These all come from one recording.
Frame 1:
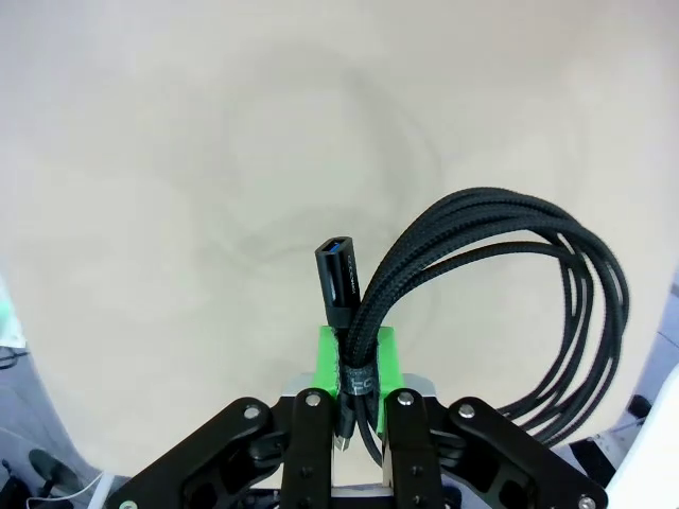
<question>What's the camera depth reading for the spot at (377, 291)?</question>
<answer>Around 13.0 cm.</answer>
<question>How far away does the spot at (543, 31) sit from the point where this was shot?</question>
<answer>Around 19.7 cm.</answer>
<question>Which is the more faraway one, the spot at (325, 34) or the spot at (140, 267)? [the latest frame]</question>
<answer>The spot at (140, 267).</answer>
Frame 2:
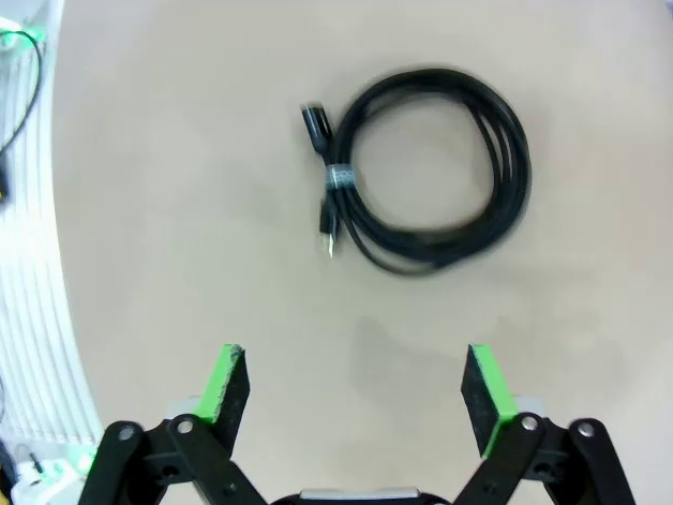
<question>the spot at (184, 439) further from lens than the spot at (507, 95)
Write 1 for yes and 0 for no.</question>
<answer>0</answer>
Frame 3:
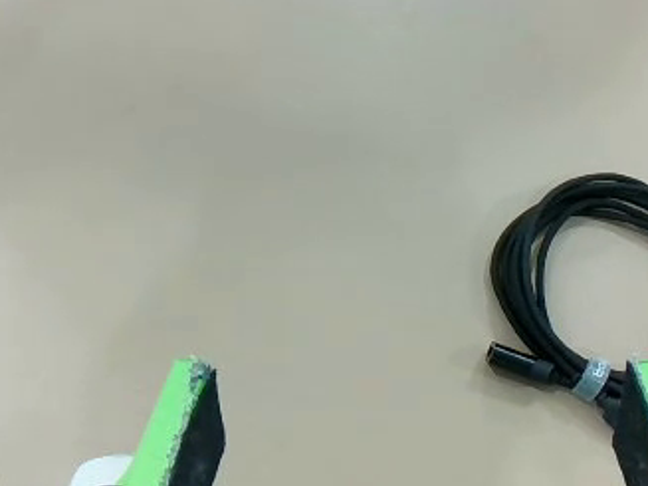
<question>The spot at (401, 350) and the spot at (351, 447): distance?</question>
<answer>Around 5.4 cm.</answer>
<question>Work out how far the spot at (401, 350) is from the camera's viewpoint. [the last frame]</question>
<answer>Around 34.2 cm.</answer>
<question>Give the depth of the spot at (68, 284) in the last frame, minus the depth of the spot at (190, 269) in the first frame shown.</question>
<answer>11.6 cm.</answer>
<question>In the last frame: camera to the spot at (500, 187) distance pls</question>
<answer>Around 39.2 cm.</answer>
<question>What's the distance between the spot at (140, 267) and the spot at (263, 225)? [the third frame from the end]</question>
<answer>Around 9.1 cm.</answer>
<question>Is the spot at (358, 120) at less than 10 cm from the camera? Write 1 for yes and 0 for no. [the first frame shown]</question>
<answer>0</answer>
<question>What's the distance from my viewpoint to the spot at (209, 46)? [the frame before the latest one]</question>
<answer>Around 25.0 cm.</answer>
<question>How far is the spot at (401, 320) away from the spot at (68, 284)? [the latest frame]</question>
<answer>Around 17.0 cm.</answer>
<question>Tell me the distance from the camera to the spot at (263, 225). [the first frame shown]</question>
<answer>Around 23.1 cm.</answer>
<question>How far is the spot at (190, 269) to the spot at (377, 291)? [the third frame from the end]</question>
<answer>Around 15.4 cm.</answer>
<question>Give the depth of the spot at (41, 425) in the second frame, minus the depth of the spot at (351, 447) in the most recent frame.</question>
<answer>11.5 cm.</answer>
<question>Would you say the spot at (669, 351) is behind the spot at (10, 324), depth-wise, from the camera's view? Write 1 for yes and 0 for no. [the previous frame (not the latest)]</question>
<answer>0</answer>
